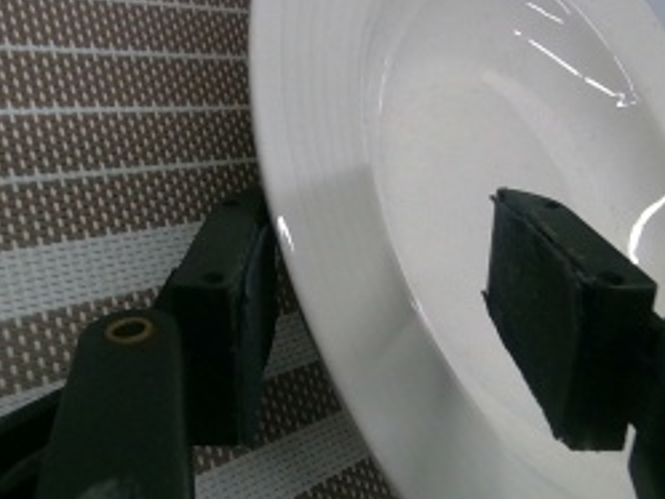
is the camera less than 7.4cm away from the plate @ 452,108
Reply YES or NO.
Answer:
NO.
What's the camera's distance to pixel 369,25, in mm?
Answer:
Looks like 125mm.
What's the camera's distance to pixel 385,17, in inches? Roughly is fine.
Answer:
5in.
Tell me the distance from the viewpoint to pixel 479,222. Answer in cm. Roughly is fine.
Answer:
I'd say 17cm.
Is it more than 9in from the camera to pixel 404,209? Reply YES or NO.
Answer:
NO.
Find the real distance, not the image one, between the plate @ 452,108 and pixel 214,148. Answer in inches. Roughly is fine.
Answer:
approx 3in
